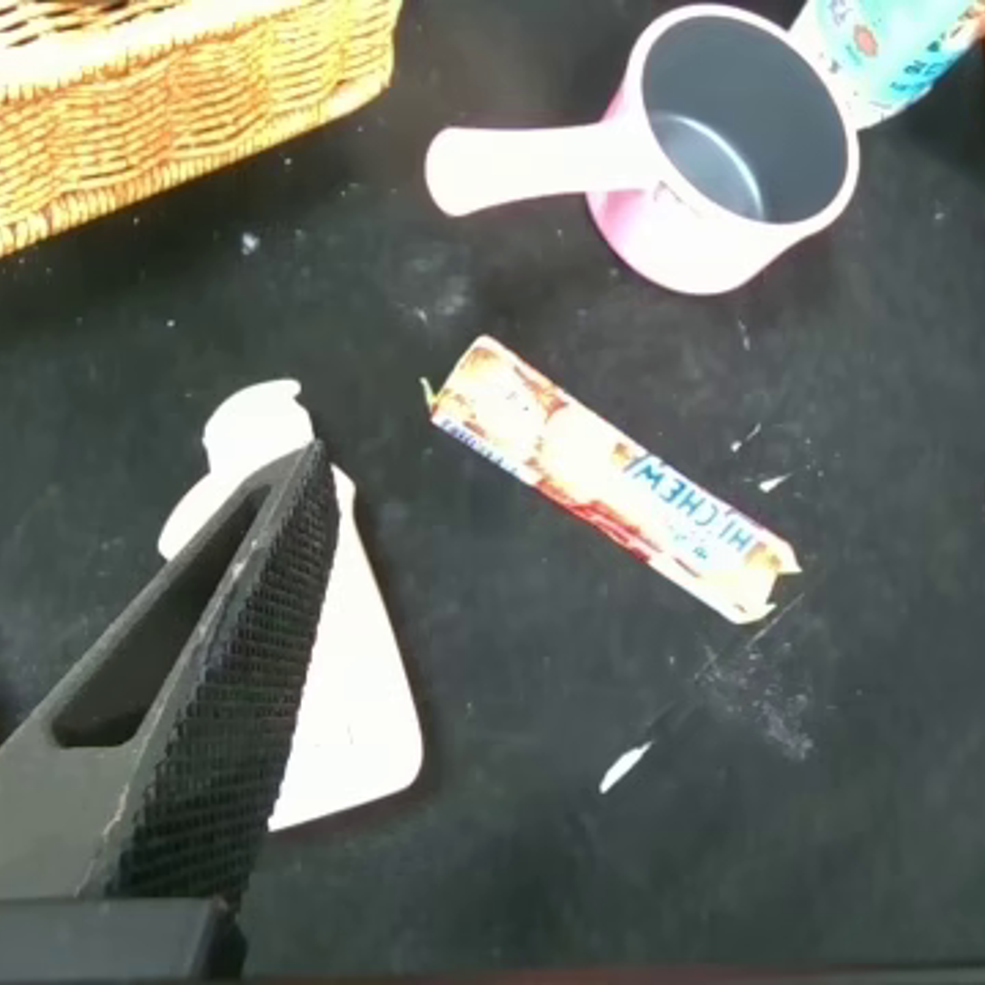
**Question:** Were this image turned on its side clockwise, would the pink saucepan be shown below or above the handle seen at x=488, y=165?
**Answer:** Below.

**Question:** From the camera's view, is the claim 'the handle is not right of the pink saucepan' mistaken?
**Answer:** No.

